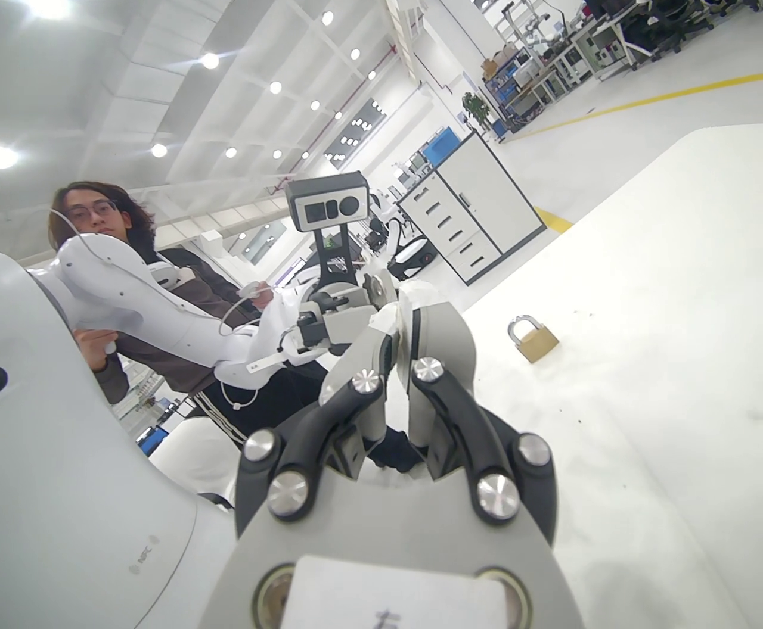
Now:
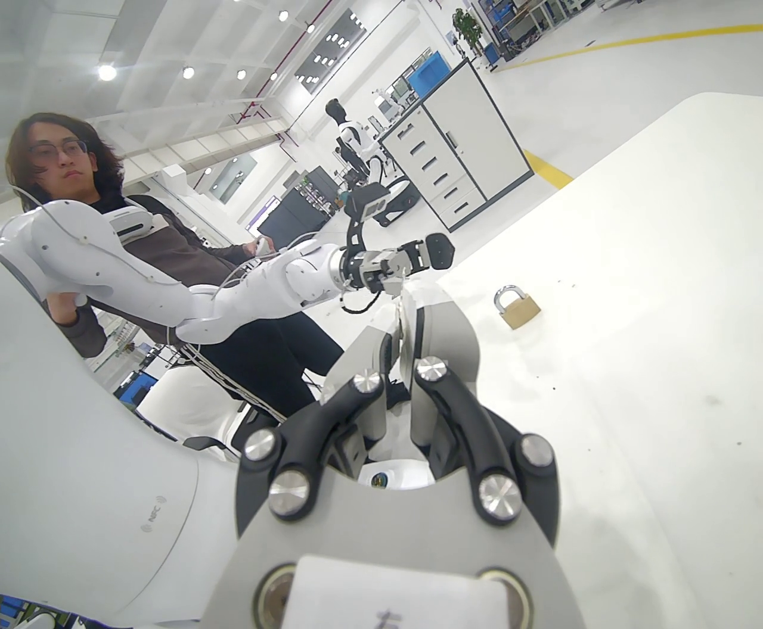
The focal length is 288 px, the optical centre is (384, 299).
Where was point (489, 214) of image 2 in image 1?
[504, 267]
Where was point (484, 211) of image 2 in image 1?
[500, 264]
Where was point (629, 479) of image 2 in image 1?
[670, 514]
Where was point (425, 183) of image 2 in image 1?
[441, 239]
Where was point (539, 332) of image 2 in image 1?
[558, 363]
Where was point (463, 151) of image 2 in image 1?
[476, 209]
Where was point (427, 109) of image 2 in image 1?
[441, 175]
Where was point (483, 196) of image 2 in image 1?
[498, 250]
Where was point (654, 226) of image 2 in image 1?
[666, 250]
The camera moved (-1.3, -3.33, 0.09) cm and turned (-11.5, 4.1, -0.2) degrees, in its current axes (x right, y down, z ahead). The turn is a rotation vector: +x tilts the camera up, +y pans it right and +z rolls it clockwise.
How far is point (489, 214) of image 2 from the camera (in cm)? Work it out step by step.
In image 1: (504, 267)
Lens distortion: small
With the camera's turn undone = (504, 267) rotated by (11.5, -4.1, 0.2) degrees = (485, 208)
Parallax in y = 208 - 214 = -6 px, too small to triangulate
Depth by eye ~ 192.9 cm
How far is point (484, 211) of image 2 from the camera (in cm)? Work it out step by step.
In image 1: (500, 264)
Lens distortion: small
With the camera's turn undone = (500, 264) rotated by (11.5, -4.1, 0.2) degrees = (481, 205)
Parallax in y = 205 - 211 = -6 px, too small to triangulate
Depth by eye ~ 199.5 cm
